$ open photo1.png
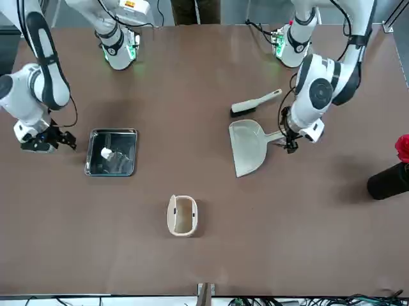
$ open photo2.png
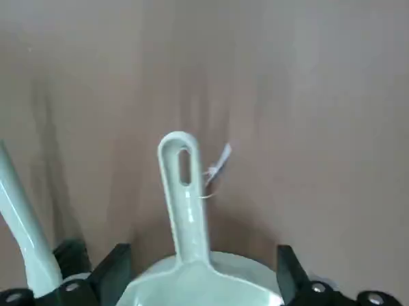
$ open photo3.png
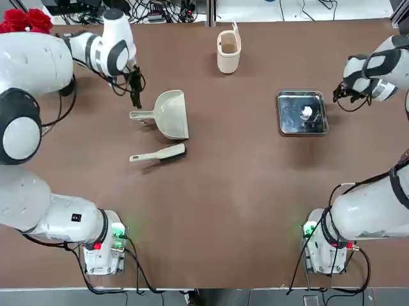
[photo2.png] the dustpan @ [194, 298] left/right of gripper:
left
